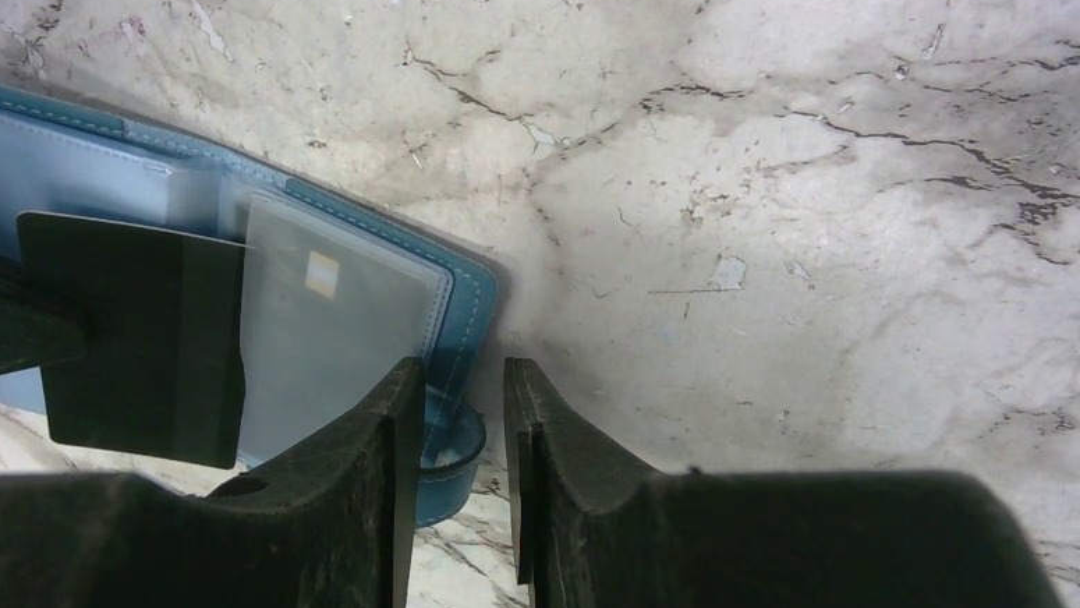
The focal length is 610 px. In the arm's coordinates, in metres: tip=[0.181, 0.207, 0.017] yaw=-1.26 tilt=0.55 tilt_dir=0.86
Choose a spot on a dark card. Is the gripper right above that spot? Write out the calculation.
Dark card: pixel (142, 325)
Where the gripper would land: (467, 368)
Offset right in the image ~ -0.086 m
Offset up in the image ~ 0.006 m
Image right, in the arm's axes = (cos(yaw), sin(yaw)) = (cos(-1.26), sin(-1.26)) = (0.306, -0.952)
Image up, in the arm's axes = (-sin(yaw), cos(yaw)) = (0.952, 0.306)
Move = offset right * image right + offset up * image up = -0.086 * (0.306, -0.952) + 0.006 * (0.952, 0.306) = (-0.021, 0.084) m
New position = tip + move = (0.181, 0.207) + (-0.021, 0.084) = (0.160, 0.291) m
Length of the move = sqrt((-0.021)**2 + 0.084**2) = 0.087 m
Lined up (within 0.02 m)? 0.087 >= 0.02, so no
